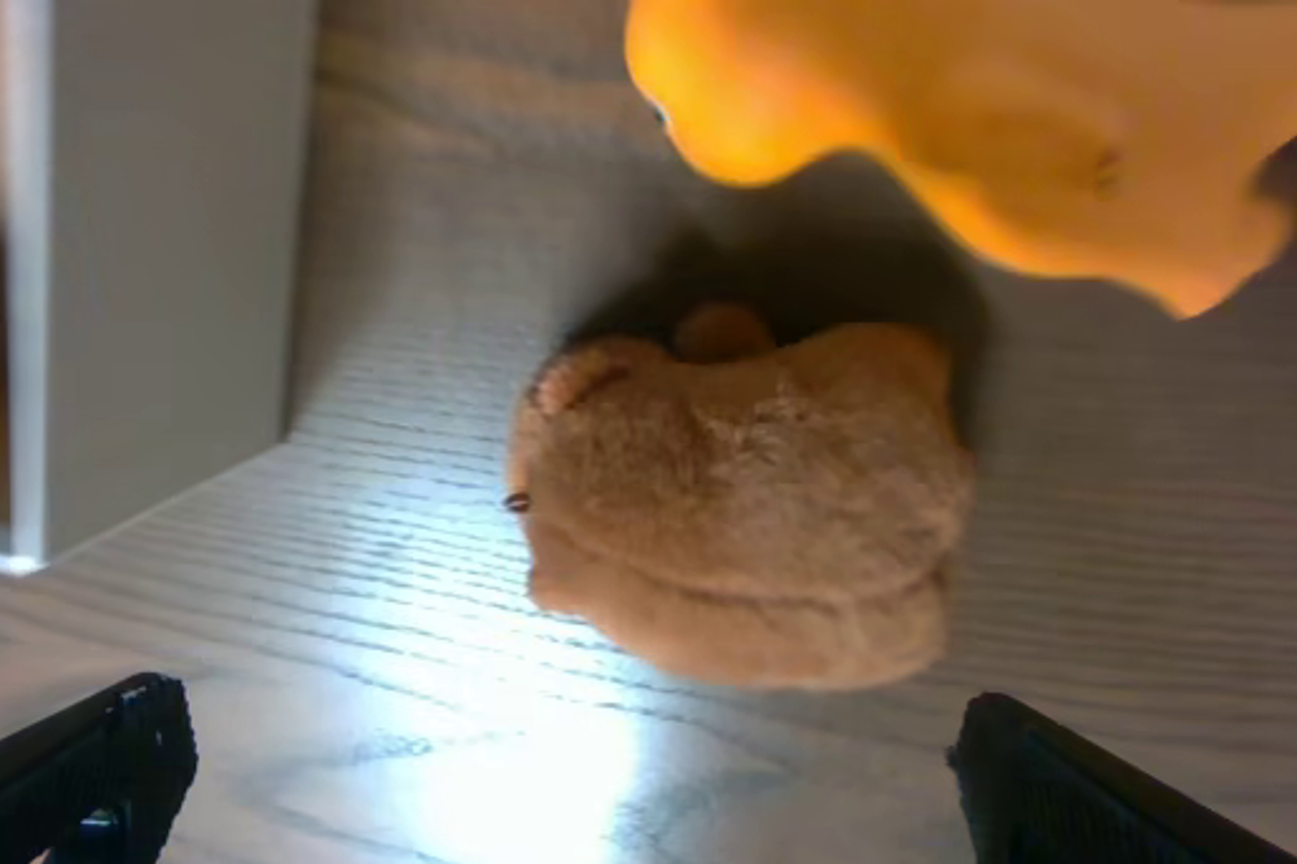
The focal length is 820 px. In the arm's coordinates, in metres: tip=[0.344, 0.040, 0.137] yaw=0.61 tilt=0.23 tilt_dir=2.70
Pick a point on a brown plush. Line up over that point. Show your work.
Brown plush: at (739, 469)
Spot straight below the gripper: (610, 543)
Error right in the picture ≈ 0.024 m
Error up in the picture ≈ 0.016 m
Picture right, in the arm's axes = (cos(yaw), sin(yaw)) = (cos(0.61), sin(0.61)) = (0.820, 0.573)
Picture up, in the arm's axes = (-sin(yaw), cos(yaw)) = (-0.573, 0.820)
Move = error right · picture right + error up · picture up = 0.024 · (0.820, 0.573) + 0.016 · (-0.573, 0.820) = (0.011, 0.027) m
Target = tip + move = (0.344, 0.040) + (0.011, 0.027) = (0.355, 0.067) m
Length of the move = √(0.011² + 0.027²) = 0.029 m
Lined up before the move (within 0.02 m)? 0.029 ≥ 0.02, so no
